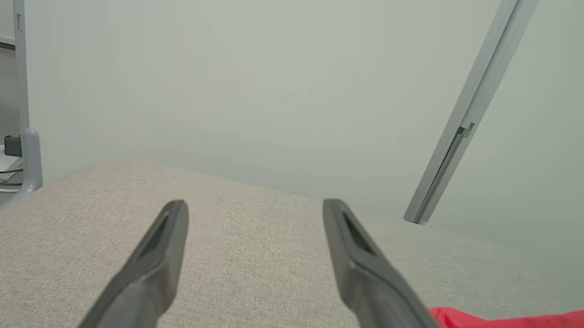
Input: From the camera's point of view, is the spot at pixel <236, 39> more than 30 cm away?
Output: Yep.
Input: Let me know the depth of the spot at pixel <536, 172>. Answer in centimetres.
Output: 81.4
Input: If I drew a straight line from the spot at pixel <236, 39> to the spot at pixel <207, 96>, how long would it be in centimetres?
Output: 13.9
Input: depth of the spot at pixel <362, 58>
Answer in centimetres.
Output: 71.8
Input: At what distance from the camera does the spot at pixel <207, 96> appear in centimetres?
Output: 75.1
